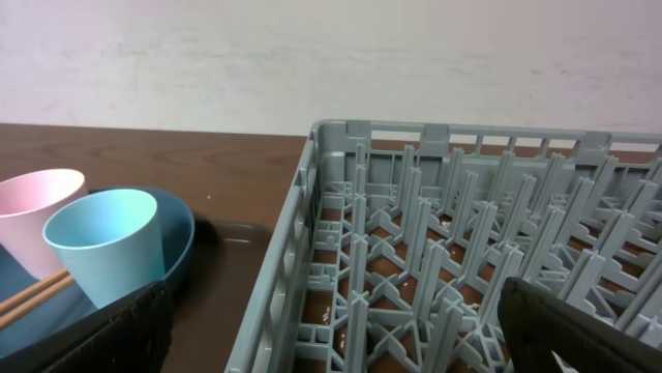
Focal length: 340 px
To bring the blue plate seen at x=67, y=307 to the middle of the view, should the viewport pan right or left? Format: JSON
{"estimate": "left"}
Say the light blue cup seen at x=101, y=233 is blown rightward. Does it drift toward the middle or the edge of the image? Format: JSON
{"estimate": "the middle"}
